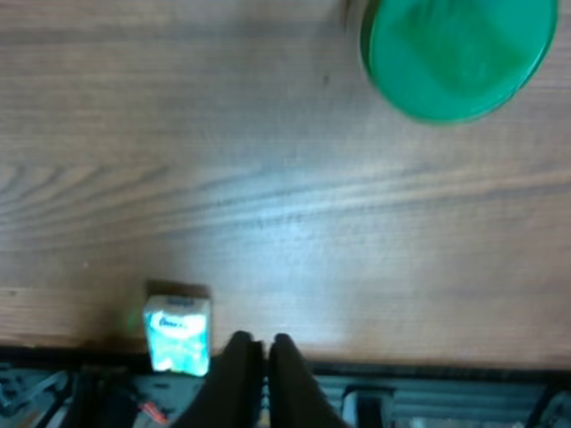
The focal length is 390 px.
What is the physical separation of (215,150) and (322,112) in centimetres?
7.5

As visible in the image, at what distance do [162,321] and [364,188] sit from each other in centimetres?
19.7

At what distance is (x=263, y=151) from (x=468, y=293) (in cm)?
20.3

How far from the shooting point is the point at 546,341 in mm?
347

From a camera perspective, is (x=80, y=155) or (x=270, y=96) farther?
(x=80, y=155)

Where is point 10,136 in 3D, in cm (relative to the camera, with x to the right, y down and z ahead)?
(-19.4, -5.5, 25.8)

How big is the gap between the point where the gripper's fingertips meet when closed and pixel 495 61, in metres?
0.137

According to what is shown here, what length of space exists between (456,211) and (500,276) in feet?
0.246

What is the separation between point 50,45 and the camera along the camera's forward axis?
22.7 cm

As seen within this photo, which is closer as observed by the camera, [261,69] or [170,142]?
[261,69]

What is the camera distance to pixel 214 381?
0.068 metres

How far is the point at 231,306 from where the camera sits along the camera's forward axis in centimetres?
33.8

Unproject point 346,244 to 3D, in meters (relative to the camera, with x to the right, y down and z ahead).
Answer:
(0.046, 0.023, 0.299)

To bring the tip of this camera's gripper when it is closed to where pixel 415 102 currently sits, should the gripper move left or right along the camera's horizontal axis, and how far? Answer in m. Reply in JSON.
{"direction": "right", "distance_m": 0.059}

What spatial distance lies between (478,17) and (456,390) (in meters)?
0.341

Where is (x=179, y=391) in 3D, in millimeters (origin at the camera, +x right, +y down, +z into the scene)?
(-103, 172, 367)

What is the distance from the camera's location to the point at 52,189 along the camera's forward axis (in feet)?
0.921

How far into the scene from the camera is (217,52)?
8.97 inches

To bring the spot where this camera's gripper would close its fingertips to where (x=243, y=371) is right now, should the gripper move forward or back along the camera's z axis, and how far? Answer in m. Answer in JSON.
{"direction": "back", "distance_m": 0.023}

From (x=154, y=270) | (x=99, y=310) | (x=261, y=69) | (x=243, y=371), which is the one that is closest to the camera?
(x=243, y=371)

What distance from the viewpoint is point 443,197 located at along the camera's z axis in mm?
276

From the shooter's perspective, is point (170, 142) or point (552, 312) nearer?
point (170, 142)

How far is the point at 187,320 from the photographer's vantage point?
315mm

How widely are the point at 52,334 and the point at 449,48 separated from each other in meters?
0.411

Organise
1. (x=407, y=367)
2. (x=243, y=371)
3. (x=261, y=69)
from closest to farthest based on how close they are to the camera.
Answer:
(x=243, y=371) → (x=261, y=69) → (x=407, y=367)

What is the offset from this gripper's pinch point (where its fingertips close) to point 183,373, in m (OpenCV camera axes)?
(-0.089, 0.116, 0.261)

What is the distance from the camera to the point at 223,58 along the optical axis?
0.230 metres
